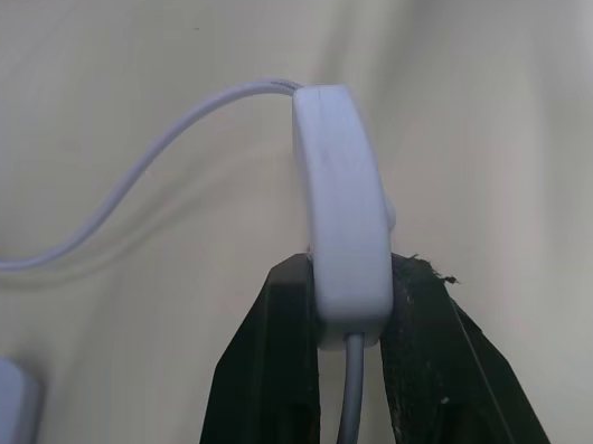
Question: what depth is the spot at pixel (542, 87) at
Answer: about 6.3 inches

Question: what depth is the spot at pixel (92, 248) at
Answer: about 6.7 inches

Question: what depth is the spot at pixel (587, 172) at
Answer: about 5.4 inches

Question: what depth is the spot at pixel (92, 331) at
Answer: about 6.0 inches

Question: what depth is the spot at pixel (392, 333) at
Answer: about 3.1 inches

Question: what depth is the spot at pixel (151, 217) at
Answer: about 6.7 inches

